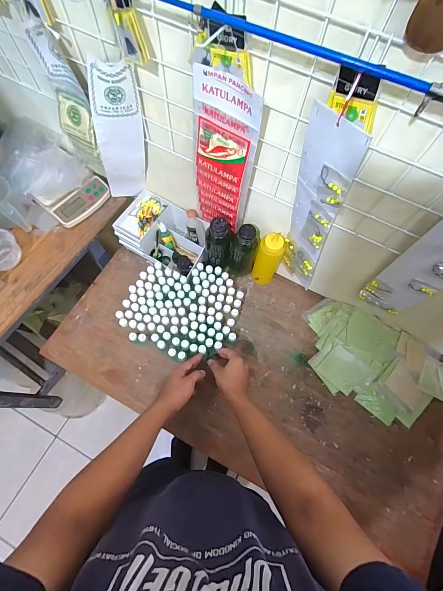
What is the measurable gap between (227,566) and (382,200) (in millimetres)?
519

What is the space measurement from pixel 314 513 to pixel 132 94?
0.69 m

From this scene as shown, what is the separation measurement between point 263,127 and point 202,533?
55.6 centimetres

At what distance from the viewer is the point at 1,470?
1286 millimetres

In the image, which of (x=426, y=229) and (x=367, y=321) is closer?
(x=426, y=229)

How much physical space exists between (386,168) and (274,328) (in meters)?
0.46

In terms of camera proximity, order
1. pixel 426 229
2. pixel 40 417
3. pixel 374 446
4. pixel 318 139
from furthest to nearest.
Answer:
1. pixel 40 417
2. pixel 374 446
3. pixel 426 229
4. pixel 318 139

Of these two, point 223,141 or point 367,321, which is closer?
point 223,141

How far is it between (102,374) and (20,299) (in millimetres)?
259

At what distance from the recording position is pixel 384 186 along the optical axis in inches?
17.88

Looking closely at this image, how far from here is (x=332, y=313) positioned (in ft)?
2.55

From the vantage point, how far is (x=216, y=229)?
0.68 m

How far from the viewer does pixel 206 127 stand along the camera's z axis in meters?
0.49

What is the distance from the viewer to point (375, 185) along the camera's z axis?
46.3 cm

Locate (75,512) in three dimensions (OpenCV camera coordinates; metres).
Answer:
(-0.180, 0.268, 0.366)

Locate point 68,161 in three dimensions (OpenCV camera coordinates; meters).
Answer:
(-0.395, -0.345, 0.767)

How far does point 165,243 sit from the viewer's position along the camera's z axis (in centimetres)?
81.5

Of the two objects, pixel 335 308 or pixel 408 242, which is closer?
pixel 408 242

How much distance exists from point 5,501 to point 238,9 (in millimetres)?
1764

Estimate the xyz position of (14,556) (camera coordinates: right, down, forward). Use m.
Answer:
(-0.217, 0.273, 0.311)

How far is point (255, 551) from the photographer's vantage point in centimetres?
27.7

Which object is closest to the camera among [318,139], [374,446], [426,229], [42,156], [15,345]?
[318,139]

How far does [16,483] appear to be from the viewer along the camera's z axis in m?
1.27
